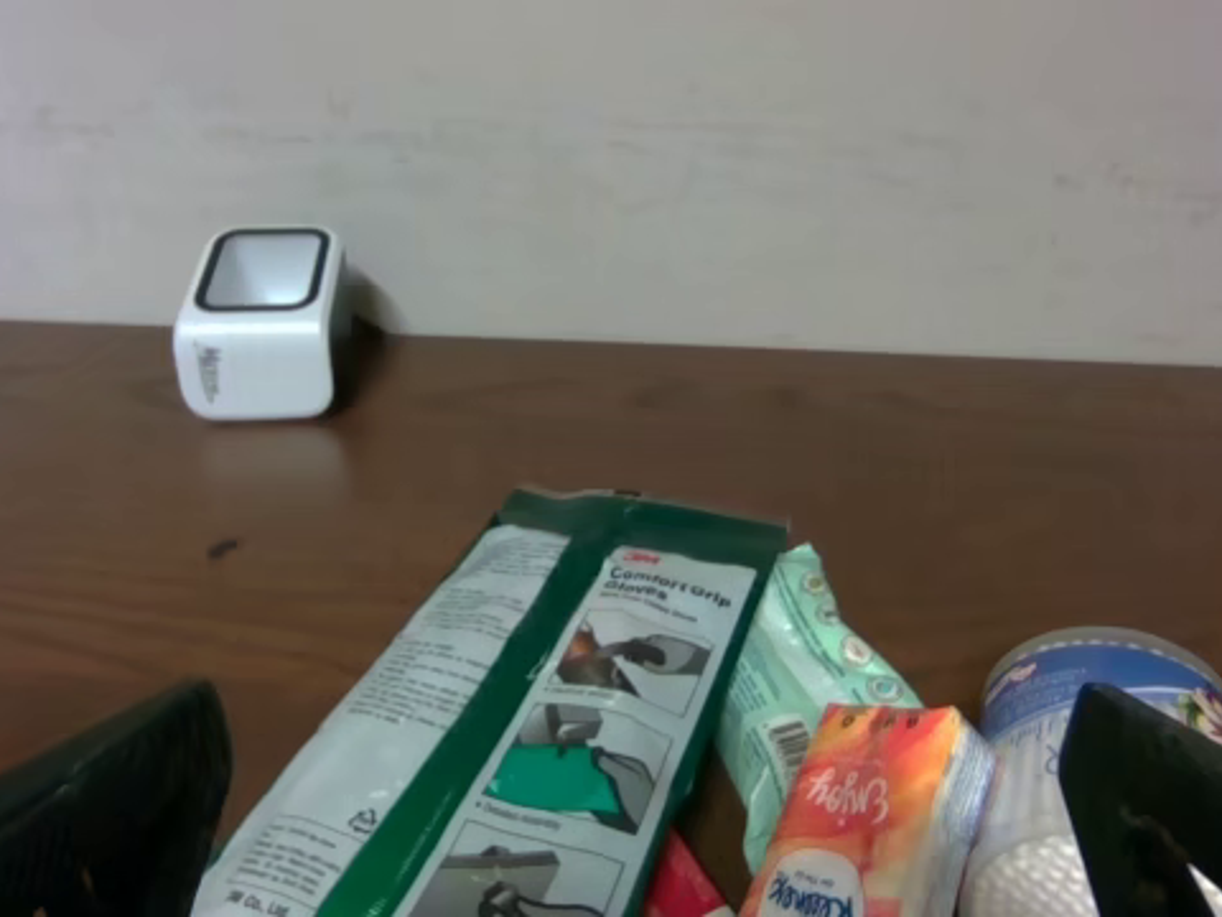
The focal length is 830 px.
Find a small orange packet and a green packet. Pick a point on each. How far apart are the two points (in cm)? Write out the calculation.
Small orange packet: pixel (889, 790), depth ≈ 22.4 cm
Green packet: pixel (805, 666), depth ≈ 30.6 cm
Difference across the image ≈ 1.5 cm
Depth difference = 30.6 - 22.4 = 8.2 cm
Straight-line distance = √(difference across the image² + depth difference²) = √(1.5² + 8.2²) = 8.3 cm
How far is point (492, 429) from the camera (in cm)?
50.0
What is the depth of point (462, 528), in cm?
41.4
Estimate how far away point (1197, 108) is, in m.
0.524
